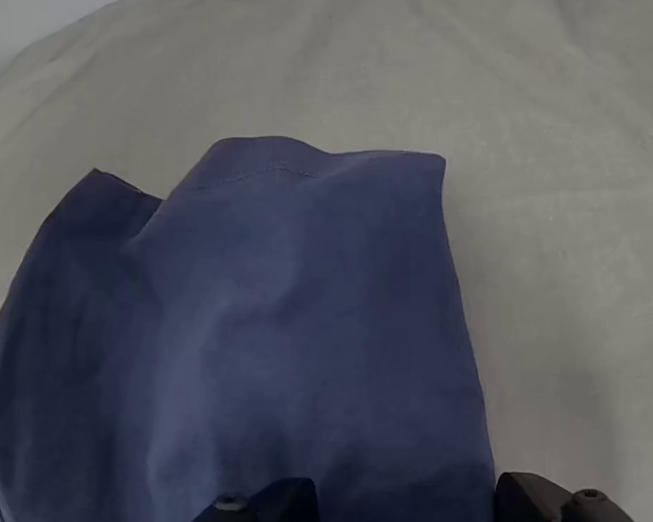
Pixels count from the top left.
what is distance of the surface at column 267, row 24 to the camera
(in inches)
The camera is 11.1 inches from the surface at column 267, row 24.

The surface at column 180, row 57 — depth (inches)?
It's roughly 11.0 inches from the lens.

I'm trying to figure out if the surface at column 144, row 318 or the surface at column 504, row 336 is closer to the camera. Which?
The surface at column 504, row 336, it seems.

